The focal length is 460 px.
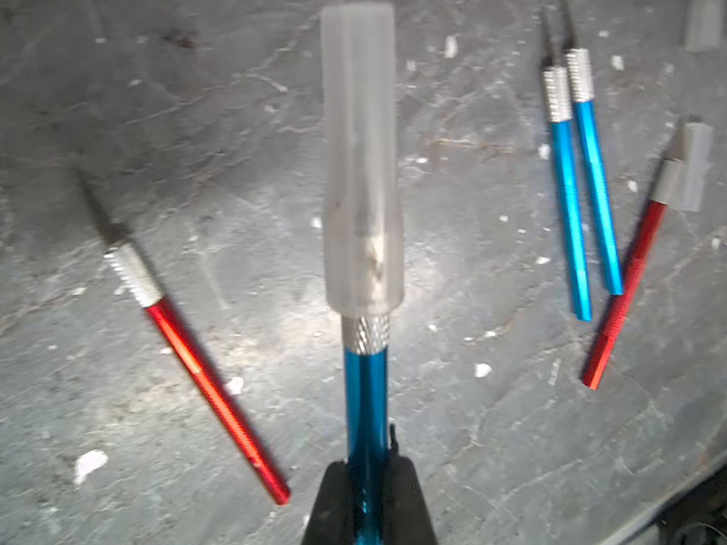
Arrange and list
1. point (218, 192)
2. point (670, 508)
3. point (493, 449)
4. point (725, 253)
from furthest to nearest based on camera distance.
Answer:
point (670, 508)
point (725, 253)
point (493, 449)
point (218, 192)

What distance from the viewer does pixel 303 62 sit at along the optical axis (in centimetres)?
14.8

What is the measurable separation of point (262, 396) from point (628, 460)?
8.95 inches

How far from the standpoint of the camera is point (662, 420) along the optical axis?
0.280 metres

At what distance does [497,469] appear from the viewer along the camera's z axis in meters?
0.239

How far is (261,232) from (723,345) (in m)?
0.288

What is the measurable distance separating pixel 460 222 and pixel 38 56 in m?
0.149

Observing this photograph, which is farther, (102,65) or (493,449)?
(493,449)

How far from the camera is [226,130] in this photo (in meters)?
0.146

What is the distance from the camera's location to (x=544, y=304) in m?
0.218

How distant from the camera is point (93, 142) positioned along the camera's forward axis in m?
0.135

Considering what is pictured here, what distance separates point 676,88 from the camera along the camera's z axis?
20.9cm

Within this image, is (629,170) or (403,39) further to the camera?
(629,170)

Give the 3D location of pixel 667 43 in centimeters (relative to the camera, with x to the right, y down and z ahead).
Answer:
(13.9, -9.8, 19.9)

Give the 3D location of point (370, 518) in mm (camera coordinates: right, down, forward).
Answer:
(1, 42, 89)

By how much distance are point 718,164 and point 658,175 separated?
1.74 inches

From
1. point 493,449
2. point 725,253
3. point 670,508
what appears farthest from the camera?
point 670,508

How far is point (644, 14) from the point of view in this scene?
0.624 ft

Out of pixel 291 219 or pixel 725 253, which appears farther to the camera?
pixel 725 253

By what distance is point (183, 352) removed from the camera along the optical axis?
0.157 meters

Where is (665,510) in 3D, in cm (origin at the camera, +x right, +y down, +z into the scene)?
(19.8, 14.4, 30.9)

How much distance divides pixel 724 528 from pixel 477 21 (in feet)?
1.139

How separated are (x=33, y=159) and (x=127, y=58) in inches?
1.50
